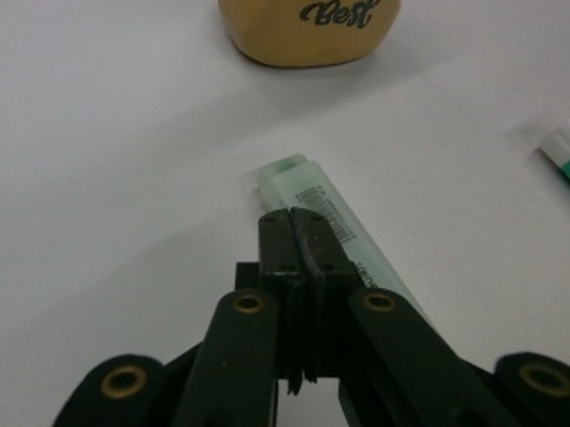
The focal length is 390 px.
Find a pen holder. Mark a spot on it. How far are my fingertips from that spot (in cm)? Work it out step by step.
Where the fingertips would meet: at (290, 239), depth ≈ 11.4 cm
Pen holder: at (291, 32), depth ≈ 16.1 cm
Forward = object depth - fingertip depth = 16.1 - 11.4 = 4.7 cm
Right of the fingertips ≈ 0.4 cm
Down from the fingertips ≈ -8.3 cm
Straight-line distance = √(forward² + right² + down²) = √(4.7² + 0.4² + (-8.3)²) = 9.5 cm
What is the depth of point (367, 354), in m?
0.062
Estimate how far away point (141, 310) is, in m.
0.125
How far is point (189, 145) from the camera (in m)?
0.158
